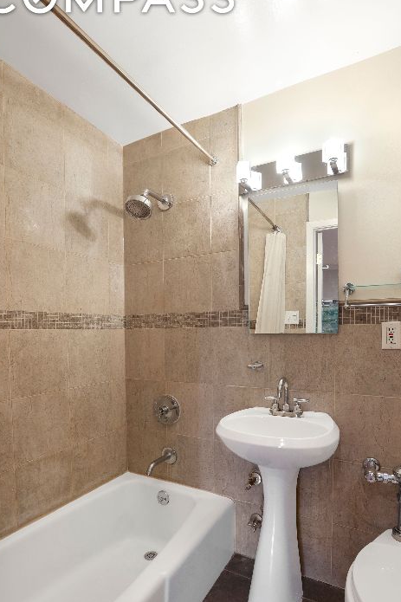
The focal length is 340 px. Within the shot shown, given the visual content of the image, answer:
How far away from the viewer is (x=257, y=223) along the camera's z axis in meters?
1.78

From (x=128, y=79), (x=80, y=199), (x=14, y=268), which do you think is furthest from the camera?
(x=80, y=199)

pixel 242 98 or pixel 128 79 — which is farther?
pixel 242 98

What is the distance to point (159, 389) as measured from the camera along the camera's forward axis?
2033 mm

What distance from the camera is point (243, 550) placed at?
1775mm

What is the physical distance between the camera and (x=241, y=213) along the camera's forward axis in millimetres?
1818

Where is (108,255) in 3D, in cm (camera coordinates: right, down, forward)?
(-56, -28, 209)

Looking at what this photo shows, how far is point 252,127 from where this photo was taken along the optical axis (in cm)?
183

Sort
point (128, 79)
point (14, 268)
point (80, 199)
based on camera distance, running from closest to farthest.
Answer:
point (128, 79), point (14, 268), point (80, 199)

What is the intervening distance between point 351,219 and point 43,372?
1.61 metres

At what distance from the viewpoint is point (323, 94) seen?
1.65 meters

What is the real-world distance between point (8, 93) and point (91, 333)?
120 cm

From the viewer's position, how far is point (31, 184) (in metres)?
1.64

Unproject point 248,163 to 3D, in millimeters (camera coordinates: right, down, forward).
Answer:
(243, -703, 1770)

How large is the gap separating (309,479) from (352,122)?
1.66m

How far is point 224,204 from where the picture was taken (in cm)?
186

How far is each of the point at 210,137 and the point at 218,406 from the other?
148 cm

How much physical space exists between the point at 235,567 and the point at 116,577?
1.90 ft

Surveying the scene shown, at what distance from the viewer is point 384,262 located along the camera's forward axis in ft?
4.92

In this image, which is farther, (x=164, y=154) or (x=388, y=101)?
(x=164, y=154)

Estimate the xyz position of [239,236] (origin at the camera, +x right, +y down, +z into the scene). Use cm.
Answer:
(21, -34, 182)

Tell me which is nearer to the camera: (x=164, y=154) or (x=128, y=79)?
(x=128, y=79)

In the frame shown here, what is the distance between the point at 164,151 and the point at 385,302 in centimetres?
148
